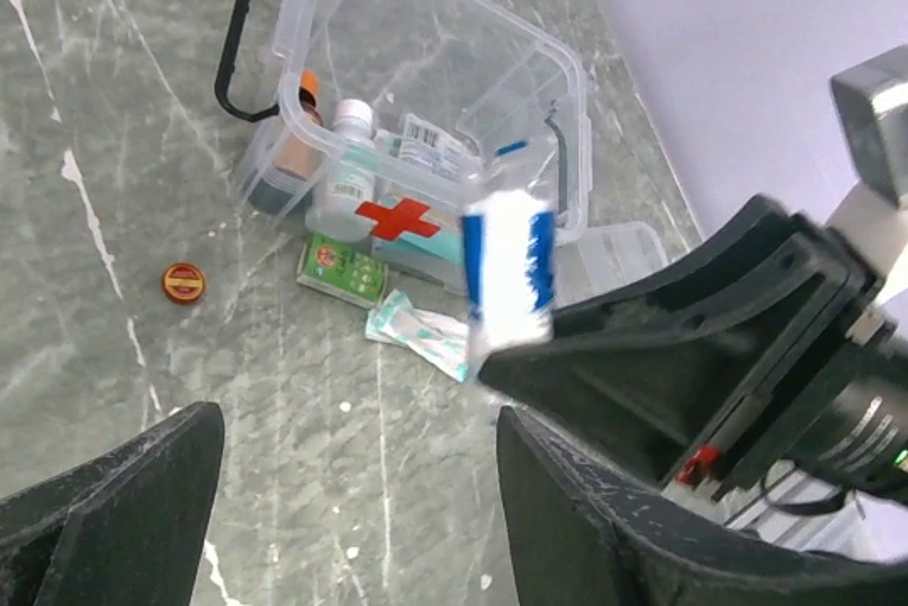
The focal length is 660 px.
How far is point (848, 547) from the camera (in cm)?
68.8
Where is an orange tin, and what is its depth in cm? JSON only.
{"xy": [184, 281], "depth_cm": 41.2}
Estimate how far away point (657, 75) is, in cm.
77.0
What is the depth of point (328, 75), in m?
0.52
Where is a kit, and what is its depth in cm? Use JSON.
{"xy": [437, 83], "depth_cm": 55.6}
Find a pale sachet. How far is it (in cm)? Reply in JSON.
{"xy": [417, 333], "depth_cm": 48.6}
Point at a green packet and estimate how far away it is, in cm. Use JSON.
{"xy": [341, 265], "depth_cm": 45.5}
